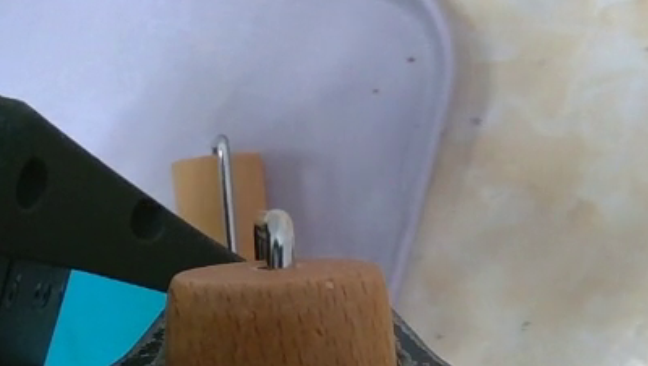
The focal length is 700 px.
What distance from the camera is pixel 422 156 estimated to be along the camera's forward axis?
22.9 cm

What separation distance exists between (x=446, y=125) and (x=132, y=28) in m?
0.125

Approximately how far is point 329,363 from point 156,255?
6.2 cm

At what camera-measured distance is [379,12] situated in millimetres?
233

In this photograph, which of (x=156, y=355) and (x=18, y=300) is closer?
(x=156, y=355)

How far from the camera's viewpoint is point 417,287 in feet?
0.764

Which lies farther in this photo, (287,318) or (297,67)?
(297,67)

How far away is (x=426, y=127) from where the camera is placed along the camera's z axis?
22.9cm

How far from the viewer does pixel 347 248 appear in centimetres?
23.9

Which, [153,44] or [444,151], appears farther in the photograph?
[153,44]

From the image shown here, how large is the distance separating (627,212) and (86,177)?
6.38 inches

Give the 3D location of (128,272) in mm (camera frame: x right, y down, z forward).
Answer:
(-36, 17, 129)

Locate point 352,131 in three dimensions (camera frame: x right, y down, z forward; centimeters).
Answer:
(0.9, -1.7, 23.7)

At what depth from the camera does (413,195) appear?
23.1 cm

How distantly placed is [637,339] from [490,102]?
0.278ft

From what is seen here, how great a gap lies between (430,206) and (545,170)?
37 millimetres

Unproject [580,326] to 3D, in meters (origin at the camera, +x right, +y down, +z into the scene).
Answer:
(0.079, 0.045, 0.216)

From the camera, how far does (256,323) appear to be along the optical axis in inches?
3.26

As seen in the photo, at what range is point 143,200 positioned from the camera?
0.129 meters

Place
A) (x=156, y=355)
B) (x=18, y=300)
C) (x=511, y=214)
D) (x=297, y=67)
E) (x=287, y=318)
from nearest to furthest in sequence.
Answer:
(x=287, y=318), (x=156, y=355), (x=18, y=300), (x=511, y=214), (x=297, y=67)

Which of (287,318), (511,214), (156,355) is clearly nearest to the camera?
(287,318)

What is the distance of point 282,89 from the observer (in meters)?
0.246

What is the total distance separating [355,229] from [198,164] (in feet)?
0.187
